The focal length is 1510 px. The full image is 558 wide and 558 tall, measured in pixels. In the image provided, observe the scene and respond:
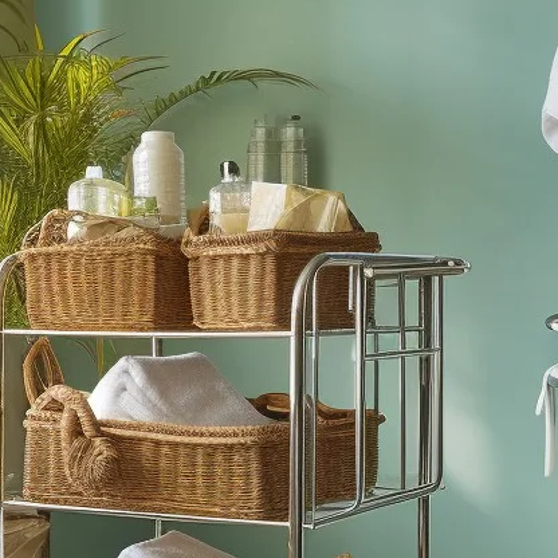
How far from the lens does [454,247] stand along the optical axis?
363 cm

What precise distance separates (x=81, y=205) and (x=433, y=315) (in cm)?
62

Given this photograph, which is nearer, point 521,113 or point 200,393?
point 200,393

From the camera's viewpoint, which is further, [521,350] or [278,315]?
[521,350]

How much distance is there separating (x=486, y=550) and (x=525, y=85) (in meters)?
1.13

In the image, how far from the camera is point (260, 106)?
12.2ft

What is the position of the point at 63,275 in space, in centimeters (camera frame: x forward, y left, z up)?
(246, 35, 0)

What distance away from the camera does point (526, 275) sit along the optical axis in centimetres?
360

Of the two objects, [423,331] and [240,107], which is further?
[240,107]

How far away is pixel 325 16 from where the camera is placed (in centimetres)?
371

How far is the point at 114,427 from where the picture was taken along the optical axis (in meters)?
2.35

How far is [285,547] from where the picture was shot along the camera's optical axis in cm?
366

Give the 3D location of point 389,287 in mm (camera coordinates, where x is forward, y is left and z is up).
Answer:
(3684, -271, -22)

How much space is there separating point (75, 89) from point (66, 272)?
79cm

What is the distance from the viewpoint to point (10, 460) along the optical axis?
3.47 meters

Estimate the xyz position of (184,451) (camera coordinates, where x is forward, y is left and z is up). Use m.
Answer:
(2.29, 0.14, -0.26)

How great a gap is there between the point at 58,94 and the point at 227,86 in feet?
2.41

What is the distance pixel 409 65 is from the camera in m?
3.67

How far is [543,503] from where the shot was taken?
360 centimetres

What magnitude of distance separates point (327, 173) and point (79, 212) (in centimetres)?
131

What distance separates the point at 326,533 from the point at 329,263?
5.36 feet
